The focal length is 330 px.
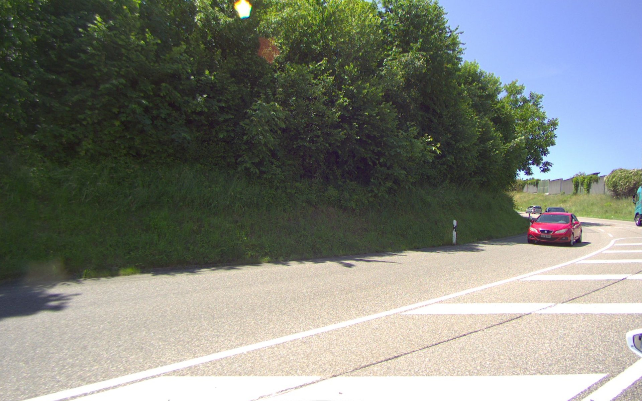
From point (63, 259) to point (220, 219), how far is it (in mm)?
3711

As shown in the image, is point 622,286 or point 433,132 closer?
point 622,286

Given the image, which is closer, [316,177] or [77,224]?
[77,224]

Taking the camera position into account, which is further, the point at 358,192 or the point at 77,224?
the point at 358,192

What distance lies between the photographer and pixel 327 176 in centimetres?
1433

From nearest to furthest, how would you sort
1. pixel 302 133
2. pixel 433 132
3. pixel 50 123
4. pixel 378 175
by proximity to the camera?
pixel 50 123, pixel 302 133, pixel 378 175, pixel 433 132

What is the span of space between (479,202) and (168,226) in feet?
62.9

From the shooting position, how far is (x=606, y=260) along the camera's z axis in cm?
946

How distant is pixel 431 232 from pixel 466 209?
6.03m

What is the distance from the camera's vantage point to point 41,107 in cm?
876

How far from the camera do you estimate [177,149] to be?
36.4 ft

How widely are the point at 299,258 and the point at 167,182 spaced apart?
15.0 ft

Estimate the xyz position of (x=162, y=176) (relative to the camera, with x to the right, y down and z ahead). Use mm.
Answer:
(-4809, -742, 9835)

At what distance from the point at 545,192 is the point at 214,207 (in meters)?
86.8

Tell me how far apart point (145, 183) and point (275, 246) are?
4.15m

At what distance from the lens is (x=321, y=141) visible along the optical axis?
12.6 meters

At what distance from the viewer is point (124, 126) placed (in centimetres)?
1013

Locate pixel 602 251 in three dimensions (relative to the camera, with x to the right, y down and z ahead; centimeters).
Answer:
(967, 163, 1141)

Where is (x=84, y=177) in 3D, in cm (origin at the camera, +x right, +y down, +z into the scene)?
(-626, -65, 864)

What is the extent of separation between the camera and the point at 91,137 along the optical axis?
9.86m

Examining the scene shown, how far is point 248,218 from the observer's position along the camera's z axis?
10.1 metres

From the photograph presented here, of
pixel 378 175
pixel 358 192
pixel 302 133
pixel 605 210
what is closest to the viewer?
pixel 302 133

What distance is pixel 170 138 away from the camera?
11002 mm
